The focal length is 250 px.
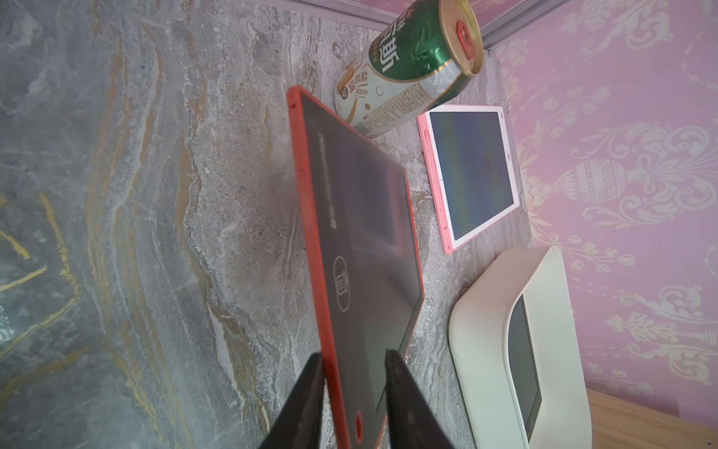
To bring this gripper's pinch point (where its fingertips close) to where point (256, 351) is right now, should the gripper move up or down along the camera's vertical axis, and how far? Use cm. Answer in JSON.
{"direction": "down", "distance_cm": 3.7}

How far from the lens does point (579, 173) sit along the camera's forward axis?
19.68 inches

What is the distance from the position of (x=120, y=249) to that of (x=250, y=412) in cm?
12.9

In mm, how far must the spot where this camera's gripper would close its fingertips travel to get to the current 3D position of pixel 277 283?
115

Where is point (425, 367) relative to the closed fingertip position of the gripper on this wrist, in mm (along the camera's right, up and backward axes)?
(82, -112, -201)

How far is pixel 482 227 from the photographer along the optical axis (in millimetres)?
402

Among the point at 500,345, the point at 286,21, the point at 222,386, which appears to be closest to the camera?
the point at 222,386

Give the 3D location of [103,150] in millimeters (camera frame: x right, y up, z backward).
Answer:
(-139, 36, -139)

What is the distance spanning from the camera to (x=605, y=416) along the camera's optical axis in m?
0.483

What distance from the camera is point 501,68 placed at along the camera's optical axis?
52.2 centimetres

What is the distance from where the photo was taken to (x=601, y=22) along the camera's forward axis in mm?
428

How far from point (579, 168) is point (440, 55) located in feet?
1.696

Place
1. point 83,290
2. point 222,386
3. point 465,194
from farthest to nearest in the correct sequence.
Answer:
1. point 465,194
2. point 222,386
3. point 83,290

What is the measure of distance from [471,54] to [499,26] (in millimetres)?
473

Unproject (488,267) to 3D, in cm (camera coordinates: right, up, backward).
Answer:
(21.9, -7.2, -41.6)

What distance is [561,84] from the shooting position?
48.4 centimetres

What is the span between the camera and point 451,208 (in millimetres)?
348

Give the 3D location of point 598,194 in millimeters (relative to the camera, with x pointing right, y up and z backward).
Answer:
(470, 47, -486)

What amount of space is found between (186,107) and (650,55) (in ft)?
2.129

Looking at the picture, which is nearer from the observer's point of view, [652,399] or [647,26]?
[647,26]

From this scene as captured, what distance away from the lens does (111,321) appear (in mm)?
136

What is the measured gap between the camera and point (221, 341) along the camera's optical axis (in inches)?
6.58

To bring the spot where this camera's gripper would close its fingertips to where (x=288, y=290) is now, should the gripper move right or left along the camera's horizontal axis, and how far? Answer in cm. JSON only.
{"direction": "left", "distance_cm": 5.3}

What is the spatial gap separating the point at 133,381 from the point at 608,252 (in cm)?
72.3

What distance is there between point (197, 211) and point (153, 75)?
0.082m

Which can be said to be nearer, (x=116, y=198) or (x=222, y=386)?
(x=116, y=198)

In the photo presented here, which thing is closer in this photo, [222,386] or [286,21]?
[222,386]
